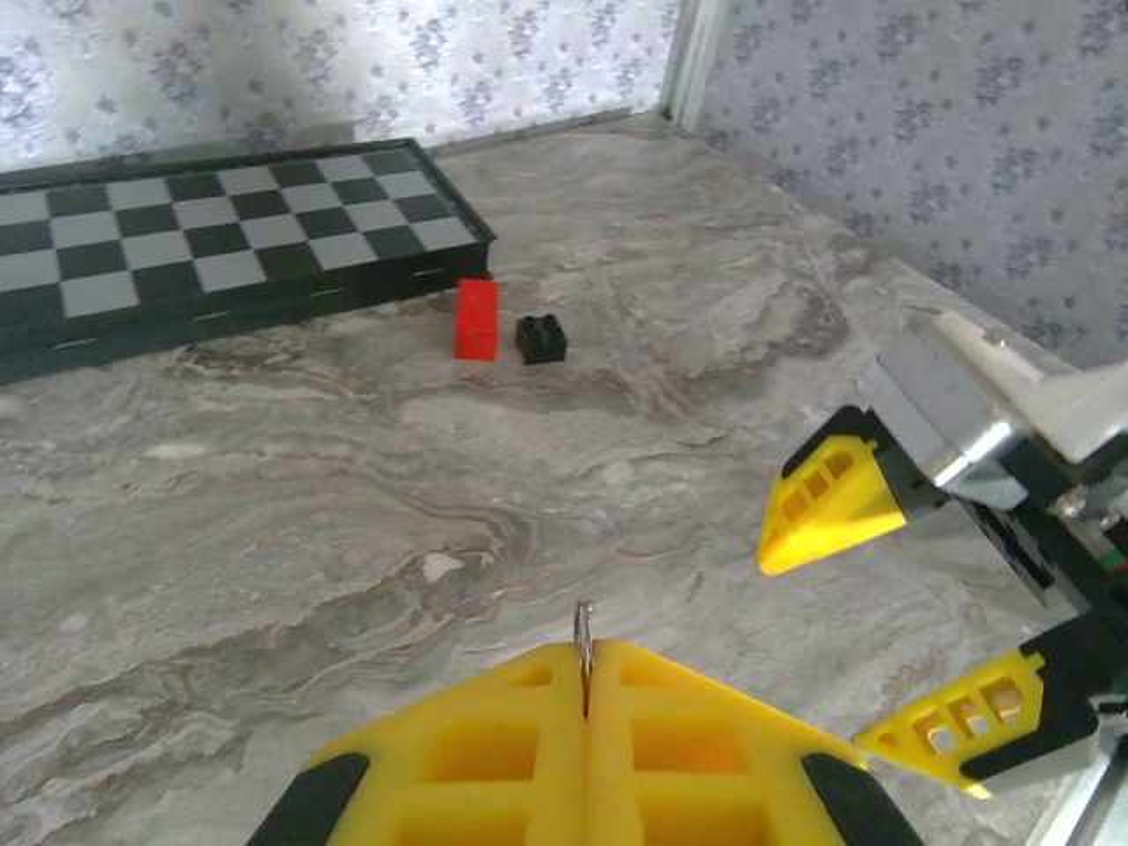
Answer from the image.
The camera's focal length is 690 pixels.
Is the smaller cube near (x=541, y=344) too wide to go between the gripper's fingers at their full opening of 8.3 centimetres?
a. Yes b. No
Answer:
b
the move from the smaller cube near (x=541, y=344) to the red block near (x=476, y=325) in camera left/right, up/down, forward/back?
a. right: 4.6 centimetres / up: 1.2 centimetres / back: 1.5 centimetres b. left: 4.6 centimetres / up: 1.2 centimetres / back: 1.5 centimetres
Answer:
b
